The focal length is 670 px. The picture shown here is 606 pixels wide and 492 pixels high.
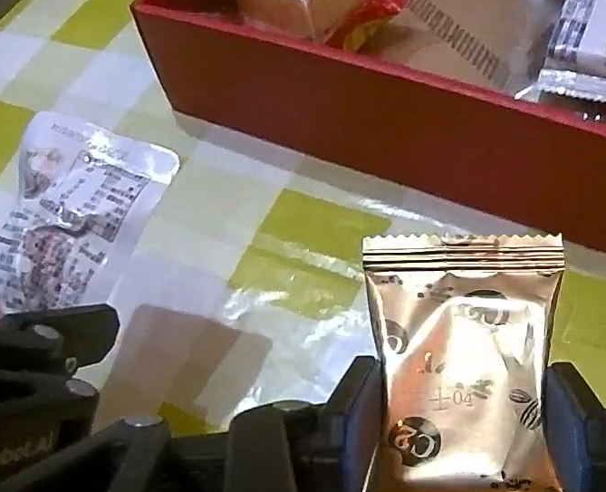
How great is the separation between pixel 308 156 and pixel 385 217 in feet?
0.171

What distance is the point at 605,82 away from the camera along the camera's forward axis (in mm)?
244

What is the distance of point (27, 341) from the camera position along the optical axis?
15.0 cm

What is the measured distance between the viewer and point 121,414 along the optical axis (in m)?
0.265

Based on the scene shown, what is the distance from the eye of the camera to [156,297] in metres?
0.293

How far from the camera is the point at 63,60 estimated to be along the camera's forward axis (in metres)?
0.403

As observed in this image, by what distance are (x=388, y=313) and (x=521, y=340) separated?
3.1 centimetres

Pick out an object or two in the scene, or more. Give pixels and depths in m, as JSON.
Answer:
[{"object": "shiny golden square sachet", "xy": [464, 379], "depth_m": 0.141}]

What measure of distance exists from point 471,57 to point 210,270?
17.3cm

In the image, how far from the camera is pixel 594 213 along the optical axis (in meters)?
0.244

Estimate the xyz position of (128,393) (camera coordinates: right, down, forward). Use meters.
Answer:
(-0.074, 0.060, 0.270)

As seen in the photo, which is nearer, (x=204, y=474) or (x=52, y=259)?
(x=204, y=474)

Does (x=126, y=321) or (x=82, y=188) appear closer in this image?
(x=82, y=188)

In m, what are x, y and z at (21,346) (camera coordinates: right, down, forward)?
(-0.065, 0.023, 0.144)

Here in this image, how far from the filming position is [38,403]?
4.97 inches

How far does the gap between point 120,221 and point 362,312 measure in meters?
0.106

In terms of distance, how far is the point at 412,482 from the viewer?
0.136 meters

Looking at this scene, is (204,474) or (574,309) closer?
(204,474)
